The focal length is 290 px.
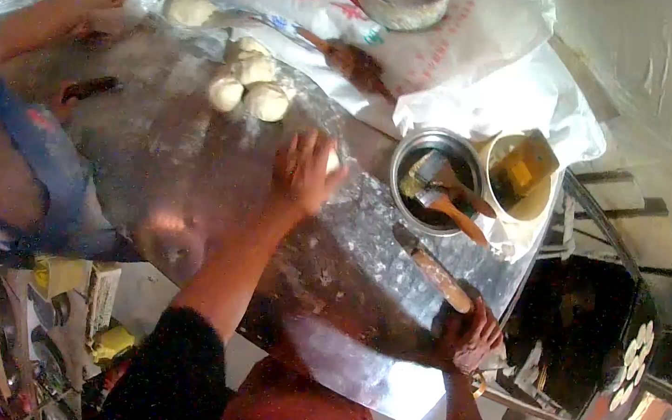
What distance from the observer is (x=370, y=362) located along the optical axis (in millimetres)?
467

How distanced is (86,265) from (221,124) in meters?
0.999

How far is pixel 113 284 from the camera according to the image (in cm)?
100.4

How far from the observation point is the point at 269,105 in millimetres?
449

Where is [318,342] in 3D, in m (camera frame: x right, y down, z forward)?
(-0.028, 0.235, 0.468)

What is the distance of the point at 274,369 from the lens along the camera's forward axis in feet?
1.511

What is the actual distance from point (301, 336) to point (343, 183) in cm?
27.8

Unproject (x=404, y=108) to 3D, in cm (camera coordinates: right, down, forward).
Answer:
(10.3, -15.1, 39.9)

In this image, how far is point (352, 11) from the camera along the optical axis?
40.2cm

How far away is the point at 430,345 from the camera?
467mm

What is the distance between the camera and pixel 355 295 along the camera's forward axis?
0.475m

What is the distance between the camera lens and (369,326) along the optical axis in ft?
1.548

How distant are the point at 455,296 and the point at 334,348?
9.14 inches

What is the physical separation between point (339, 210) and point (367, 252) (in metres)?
0.086

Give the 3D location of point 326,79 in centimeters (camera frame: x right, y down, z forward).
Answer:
(-1.3, -23.2, 46.9)

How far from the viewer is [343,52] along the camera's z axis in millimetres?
438
